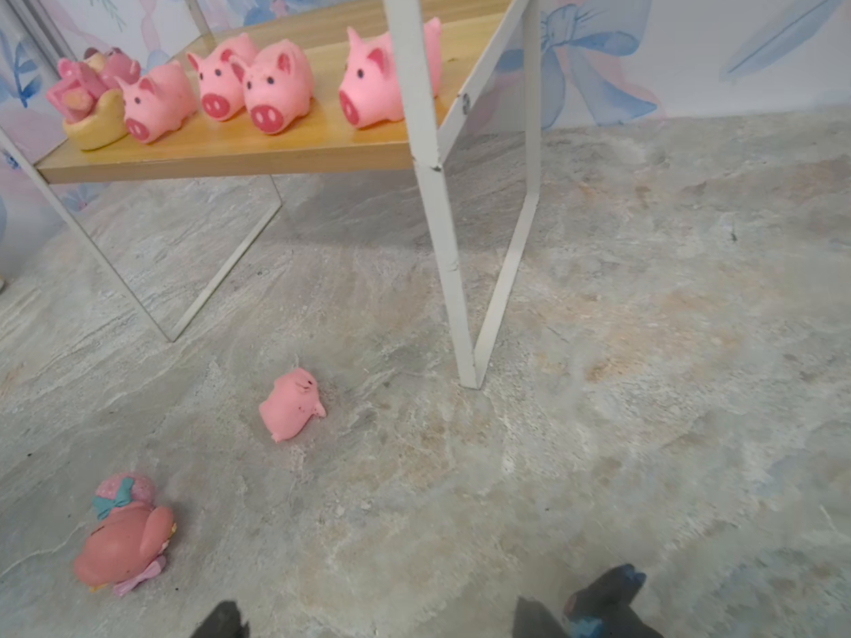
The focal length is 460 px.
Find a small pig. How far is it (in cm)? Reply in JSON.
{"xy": [291, 406], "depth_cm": 30.2}
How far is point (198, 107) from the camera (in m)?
0.285
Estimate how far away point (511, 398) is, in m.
0.290
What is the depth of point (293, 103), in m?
0.218
